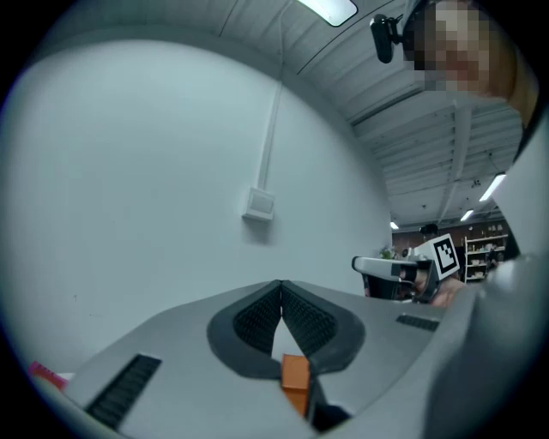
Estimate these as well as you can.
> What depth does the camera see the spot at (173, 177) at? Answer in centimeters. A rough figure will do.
About 29 cm.
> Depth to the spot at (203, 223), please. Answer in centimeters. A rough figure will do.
Close to 32 cm.
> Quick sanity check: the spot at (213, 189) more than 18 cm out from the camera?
yes
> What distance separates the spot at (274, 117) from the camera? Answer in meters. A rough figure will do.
About 0.51 m.
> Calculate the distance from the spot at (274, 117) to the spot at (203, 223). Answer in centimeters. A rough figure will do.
Roughly 55 cm.
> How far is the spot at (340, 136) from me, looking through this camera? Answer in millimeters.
The spot at (340, 136) sits about 895 mm away.
